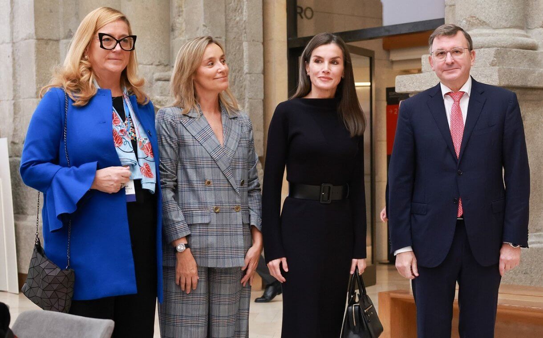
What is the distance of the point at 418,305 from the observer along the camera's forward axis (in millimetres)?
2939

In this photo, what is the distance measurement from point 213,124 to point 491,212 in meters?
1.29

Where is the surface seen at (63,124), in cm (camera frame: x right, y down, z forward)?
(-84, -18, 273)

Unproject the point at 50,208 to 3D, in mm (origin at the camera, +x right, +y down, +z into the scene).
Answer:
(-879, 157, 2713)

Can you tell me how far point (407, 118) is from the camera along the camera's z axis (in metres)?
2.92

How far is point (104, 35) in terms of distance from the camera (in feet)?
9.28

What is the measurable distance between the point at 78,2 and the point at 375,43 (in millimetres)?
3743

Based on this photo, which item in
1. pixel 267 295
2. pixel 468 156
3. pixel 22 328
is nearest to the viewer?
pixel 22 328

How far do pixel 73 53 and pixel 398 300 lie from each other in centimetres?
228

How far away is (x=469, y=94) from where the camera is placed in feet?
9.47

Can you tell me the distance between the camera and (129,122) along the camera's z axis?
9.49ft

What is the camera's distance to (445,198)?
9.21 ft

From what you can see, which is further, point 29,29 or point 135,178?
point 29,29

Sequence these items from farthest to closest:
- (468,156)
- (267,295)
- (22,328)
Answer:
1. (267,295)
2. (468,156)
3. (22,328)

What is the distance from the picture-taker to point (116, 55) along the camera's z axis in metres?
2.85

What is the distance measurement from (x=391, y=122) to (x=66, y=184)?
6.82 metres

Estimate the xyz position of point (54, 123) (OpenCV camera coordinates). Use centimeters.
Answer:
(-86, -18, 271)

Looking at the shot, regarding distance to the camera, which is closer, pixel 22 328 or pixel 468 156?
pixel 22 328

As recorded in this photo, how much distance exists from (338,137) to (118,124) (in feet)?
3.20

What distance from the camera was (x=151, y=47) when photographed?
6.73 meters

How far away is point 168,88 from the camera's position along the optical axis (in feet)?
22.2

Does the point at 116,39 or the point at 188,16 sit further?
the point at 188,16

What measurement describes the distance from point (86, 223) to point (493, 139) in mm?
1687
